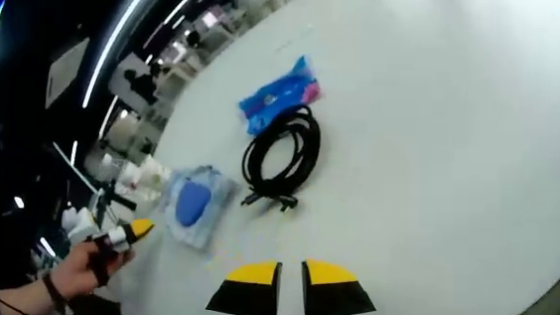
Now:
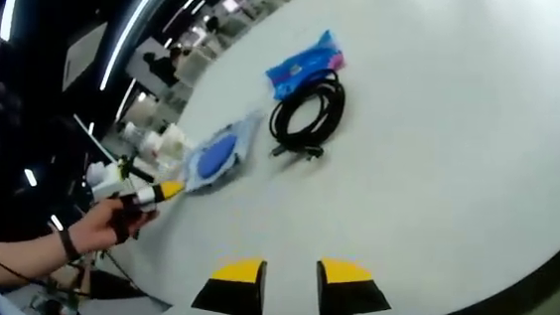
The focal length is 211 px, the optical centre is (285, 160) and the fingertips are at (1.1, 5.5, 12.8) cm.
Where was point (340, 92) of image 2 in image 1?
[314, 129]
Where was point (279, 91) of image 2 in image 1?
[253, 124]
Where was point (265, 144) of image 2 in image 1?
[238, 190]
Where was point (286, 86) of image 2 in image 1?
[260, 119]
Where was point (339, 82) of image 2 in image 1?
[313, 118]
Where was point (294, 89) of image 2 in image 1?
[267, 125]
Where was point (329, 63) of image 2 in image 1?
[303, 94]
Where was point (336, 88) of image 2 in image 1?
[310, 125]
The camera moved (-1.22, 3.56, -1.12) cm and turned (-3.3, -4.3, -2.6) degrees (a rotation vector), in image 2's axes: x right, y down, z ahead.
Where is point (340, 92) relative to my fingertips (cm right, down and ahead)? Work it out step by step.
Same point in image 1: (314, 129)
Lens distortion: too large to triangulate
Depth ≈ 21.9 cm
Right of the camera ≈ 6.0 cm
Down from the camera ≈ -7.4 cm
Offset = (right, down, depth) - fingertips = (6.0, -7.4, 21.9) - (1.1, 5.5, 12.8) = (4.9, -12.9, 9.1) cm
Between the fingers? no
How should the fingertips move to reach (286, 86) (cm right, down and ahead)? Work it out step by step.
Same point in image 1: (260, 119)
Lens distortion: too large to triangulate
Depth ≈ 31.4 cm
Right of the camera ≈ 0.1 cm
Down from the camera ≈ -11.4 cm
Offset = (right, down, depth) - fingertips = (0.1, -11.4, 31.4) - (1.1, 5.5, 12.8) = (-1.0, -16.9, 18.6) cm
Between the fingers? no
